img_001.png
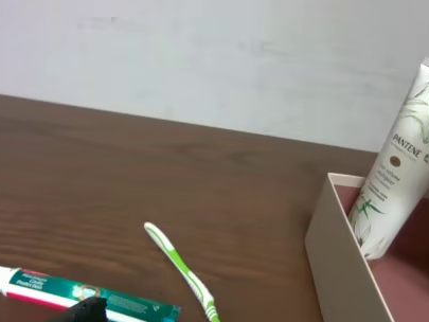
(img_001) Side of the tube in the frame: left.
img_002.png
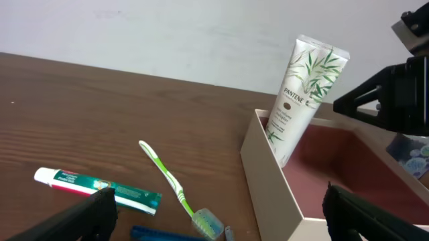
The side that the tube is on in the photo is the left.
